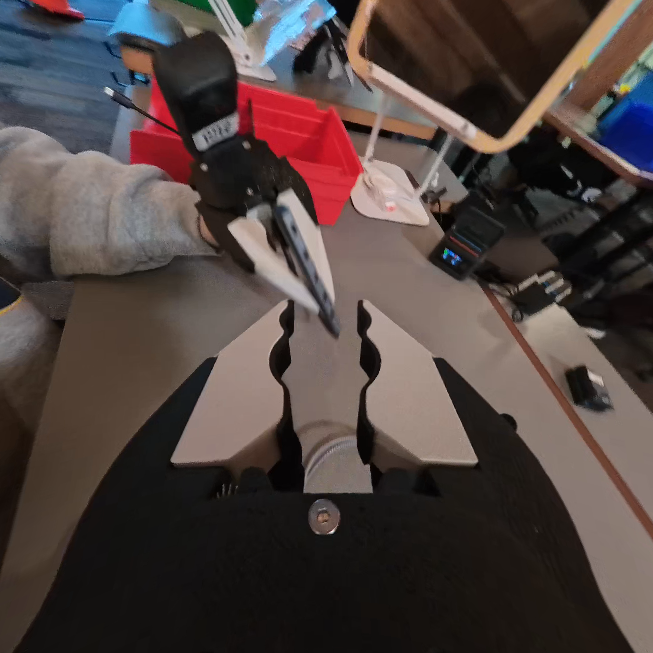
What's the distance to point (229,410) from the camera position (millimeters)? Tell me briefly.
From the lens, point (229,410) is about 76 millimeters away.
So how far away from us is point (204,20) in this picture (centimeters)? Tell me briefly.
Point (204,20) appears at a camera distance of 71.2 centimeters.
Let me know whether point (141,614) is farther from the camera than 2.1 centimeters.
Yep.
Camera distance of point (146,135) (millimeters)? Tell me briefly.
Point (146,135) sits 300 millimeters from the camera.
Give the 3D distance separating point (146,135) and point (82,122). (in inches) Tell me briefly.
A string stretched from point (146,135) to point (82,122) would measure 77.2 inches.
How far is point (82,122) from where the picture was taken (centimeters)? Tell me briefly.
Looking through the camera, point (82,122) is about 154.8 centimeters away.
